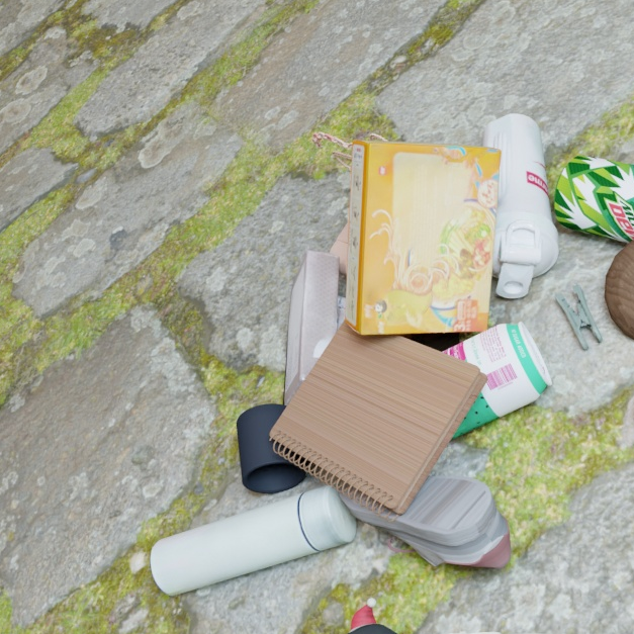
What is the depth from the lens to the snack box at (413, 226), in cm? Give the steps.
Opposite edges: (422, 144), (422, 333)
Real span across the line of sight ≈ 19.9 cm
Span in pixels = 333 − 144 = 189 px
Focal length ≈ 930 px
Depth = focal length × real span ÷ span in pixels = 930 × 19.9 ÷ 189 = 97.9 cm
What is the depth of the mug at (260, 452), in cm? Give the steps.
Opposite edges: (271, 403), (271, 493)
Real span across the line of sight ≈ 10.3 cm
Span in pixels = 493 − 403 = 90 px
Depth = focal length × real span ÷ span in pixels = 930 × 10.3 ÷ 90 = 106.4 cm
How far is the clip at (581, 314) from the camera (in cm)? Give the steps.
Opposite edges: (559, 292), (587, 349)
Real span across the line of sight ≈ 6.9 cm
Span in pixels = √((587 − 559)² + (349 − 292)²) = 64 px
Depth = focal length × real span ÷ span in pixels = 930 × 6.9 ÷ 64 = 100.3 cm
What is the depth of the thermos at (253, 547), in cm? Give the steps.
Opposite edges: (151, 571), (350, 512)
Real span across the line of sight ≈ 22.7 cm
Span in pixels = √((350 − 151)² + (571 − 512)²) = 208 px
Depth = focal length × real span ÷ span in pixels = 930 × 22.7 ÷ 208 = 101.5 cm
